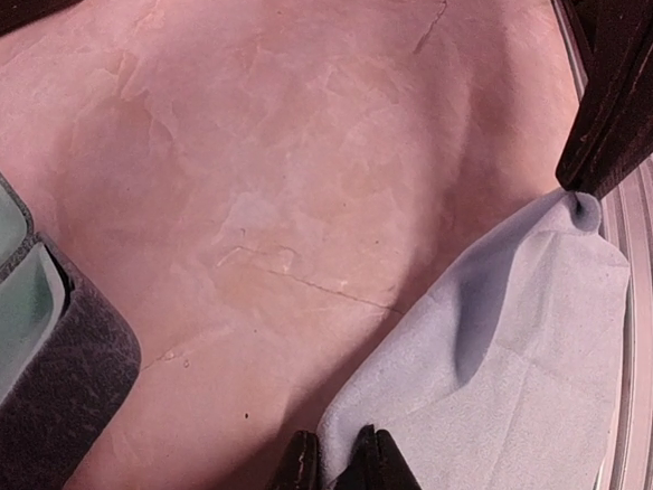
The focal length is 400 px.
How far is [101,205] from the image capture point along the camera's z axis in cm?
10.7

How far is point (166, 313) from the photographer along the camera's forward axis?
101 millimetres

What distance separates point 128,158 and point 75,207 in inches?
0.91

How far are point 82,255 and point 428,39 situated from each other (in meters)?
0.18

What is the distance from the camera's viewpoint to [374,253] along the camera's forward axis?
123 millimetres

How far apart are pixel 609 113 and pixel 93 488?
0.17 metres

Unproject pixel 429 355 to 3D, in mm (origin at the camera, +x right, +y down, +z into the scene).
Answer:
(29, 31, 107)

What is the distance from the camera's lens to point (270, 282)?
11.1 centimetres

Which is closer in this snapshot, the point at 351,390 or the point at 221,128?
the point at 351,390

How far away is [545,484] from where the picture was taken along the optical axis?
0.347 ft

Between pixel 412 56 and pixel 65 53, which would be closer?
pixel 65 53

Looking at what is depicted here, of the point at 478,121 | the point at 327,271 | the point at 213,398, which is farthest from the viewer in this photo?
the point at 478,121

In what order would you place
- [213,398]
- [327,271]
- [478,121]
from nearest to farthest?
[213,398], [327,271], [478,121]

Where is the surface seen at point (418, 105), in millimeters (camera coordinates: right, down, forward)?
(38, -57, 153)

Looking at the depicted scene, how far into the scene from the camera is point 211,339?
0.10 meters

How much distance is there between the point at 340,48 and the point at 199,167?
3.28 inches

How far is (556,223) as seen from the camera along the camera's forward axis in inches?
3.88

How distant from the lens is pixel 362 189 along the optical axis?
0.428 feet

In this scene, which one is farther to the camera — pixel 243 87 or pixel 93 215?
pixel 243 87

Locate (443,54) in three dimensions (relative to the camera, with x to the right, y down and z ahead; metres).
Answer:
(0.057, -0.093, 0.172)

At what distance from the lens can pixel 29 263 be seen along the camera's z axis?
0.268 ft

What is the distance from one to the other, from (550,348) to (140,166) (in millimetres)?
155

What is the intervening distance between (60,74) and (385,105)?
13.0 centimetres
